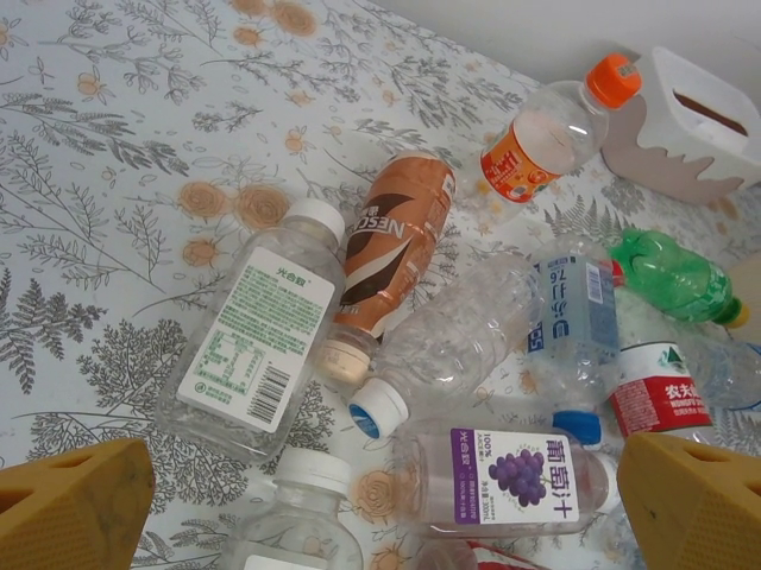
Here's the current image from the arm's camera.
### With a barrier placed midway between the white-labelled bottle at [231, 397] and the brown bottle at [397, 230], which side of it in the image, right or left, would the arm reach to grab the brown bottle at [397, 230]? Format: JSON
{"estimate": "right"}

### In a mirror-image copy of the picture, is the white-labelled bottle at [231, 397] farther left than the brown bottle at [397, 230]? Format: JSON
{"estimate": "no"}

